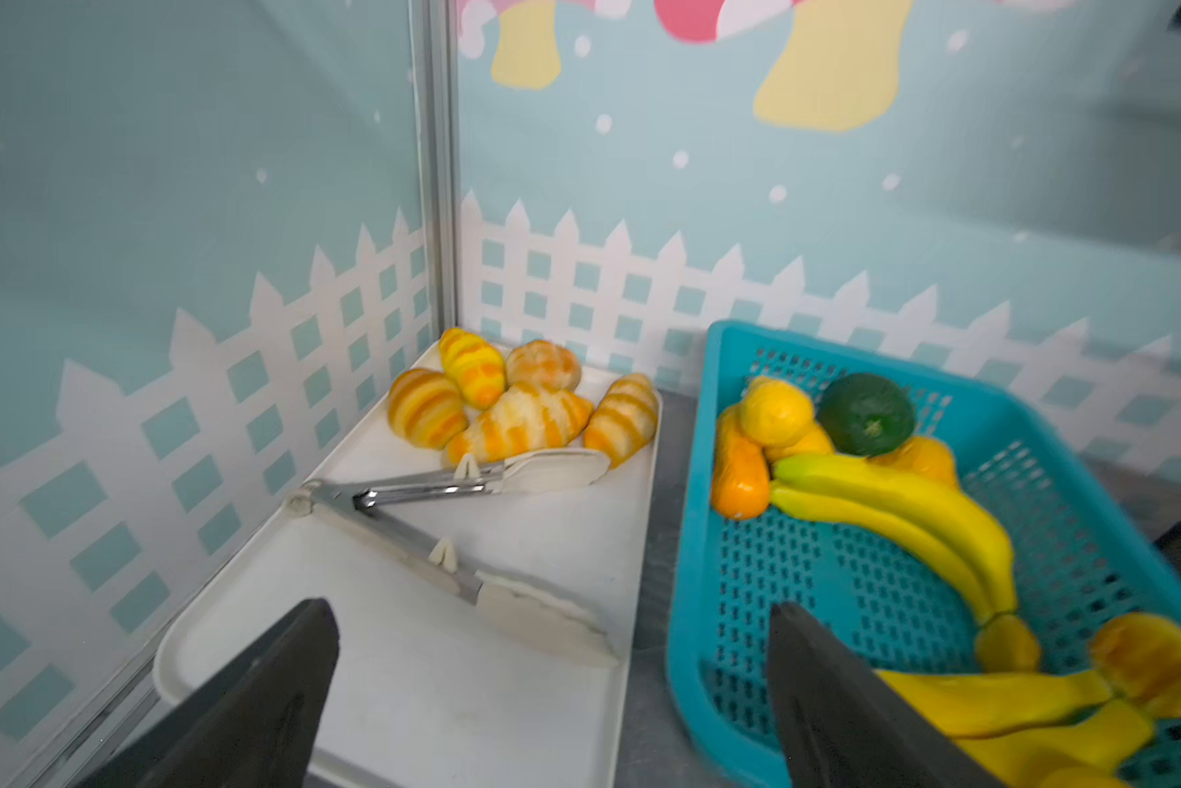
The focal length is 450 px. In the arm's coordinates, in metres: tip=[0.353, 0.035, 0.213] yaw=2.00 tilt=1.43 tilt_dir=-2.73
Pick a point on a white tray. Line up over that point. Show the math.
White tray: pixel (448, 706)
Spot straight below the gripper: below the picture
Gap right in the picture ≈ -0.037 m
Gap up in the picture ≈ 0.064 m
Picture right, in the arm's axes = (cos(yaw), sin(yaw)) = (cos(2.00), sin(2.00)) = (-0.416, 0.909)
Picture up, in the arm's axes = (-sin(yaw), cos(yaw)) = (-0.909, -0.416)
Move = gap right · picture right + gap up · picture up = -0.037 · (-0.416, 0.909) + 0.064 · (-0.909, -0.416) = (-0.043, -0.060) m
Goal = tip + move = (0.353, 0.035) + (-0.043, -0.060) = (0.310, -0.025) m
Distance to move = √((-0.043)² + (-0.060)²) = 0.074 m
Lined up already (within 0.02 m)? 0.074 ≥ 0.02, so no
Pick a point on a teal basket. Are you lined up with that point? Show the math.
Teal basket: pixel (1081, 547)
Spot straight below the gripper: below the picture
Gap right in the picture ≈ 0.358 m
Gap up in the picture ≈ 0.124 m
Picture right, in the arm's axes = (cos(yaw), sin(yaw)) = (cos(2.00), sin(2.00)) = (-0.416, 0.909)
Picture up, in the arm's axes = (-sin(yaw), cos(yaw)) = (-0.909, -0.416)
Move = gap right · picture right + gap up · picture up = 0.358 · (-0.416, 0.909) + 0.124 · (-0.909, -0.416) = (-0.262, 0.274) m
Goal = tip + move = (0.353, 0.035) + (-0.262, 0.274) = (0.091, 0.309) m
Distance to move = √((-0.262)² + 0.274²) = 0.379 m
Lined up (within 0.02 m)? 0.379 ≥ 0.02, so no
